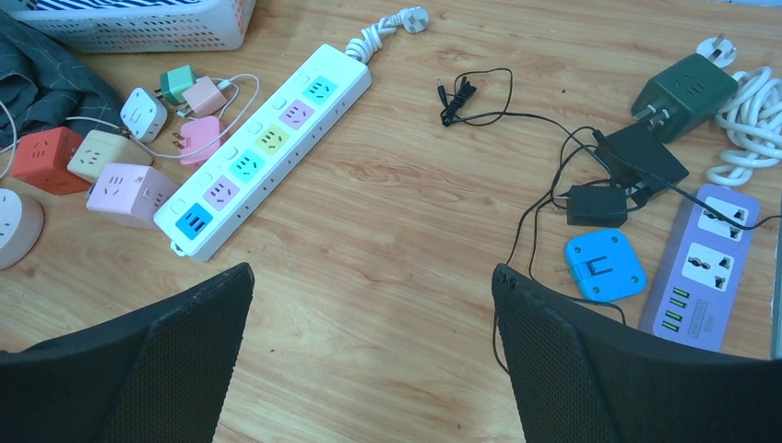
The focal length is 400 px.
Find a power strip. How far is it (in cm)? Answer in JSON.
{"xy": [223, 193], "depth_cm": 44.4}
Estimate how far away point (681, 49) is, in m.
0.458
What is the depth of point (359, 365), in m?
0.382
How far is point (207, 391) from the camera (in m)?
0.110
